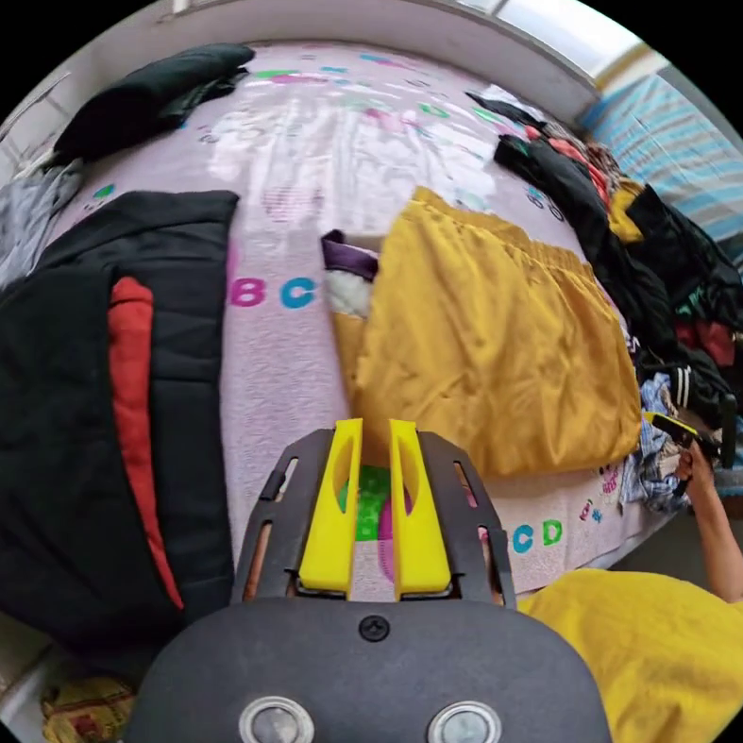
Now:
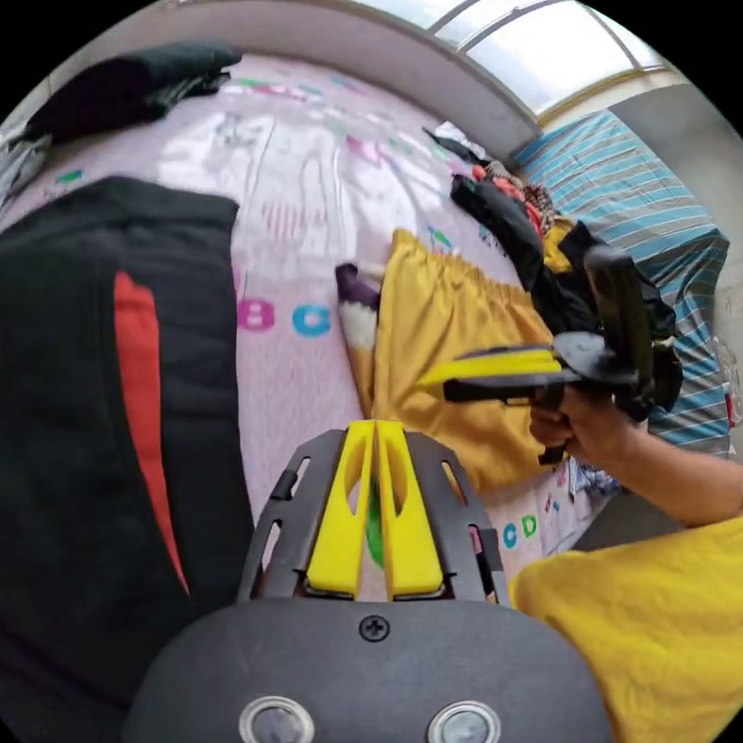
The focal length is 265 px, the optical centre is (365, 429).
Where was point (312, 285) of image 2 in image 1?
[307, 259]
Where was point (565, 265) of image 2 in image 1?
[635, 234]
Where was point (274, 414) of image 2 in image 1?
[254, 380]
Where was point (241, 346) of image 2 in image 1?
[229, 321]
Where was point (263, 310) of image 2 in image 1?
[255, 286]
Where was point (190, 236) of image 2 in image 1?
[190, 233]
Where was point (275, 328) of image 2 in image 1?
[265, 301]
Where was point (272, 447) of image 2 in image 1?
[251, 406]
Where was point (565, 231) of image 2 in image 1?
[633, 195]
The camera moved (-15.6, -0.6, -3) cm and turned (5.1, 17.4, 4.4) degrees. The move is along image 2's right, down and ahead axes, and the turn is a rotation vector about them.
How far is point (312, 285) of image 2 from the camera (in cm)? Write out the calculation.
Match in image 1: (307, 259)
Lens distortion: too large to triangulate
Depth ≈ 39.9 cm
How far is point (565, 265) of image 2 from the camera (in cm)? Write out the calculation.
Match in image 1: (635, 234)
Lens distortion: too large to triangulate
Depth ≈ 92.4 cm
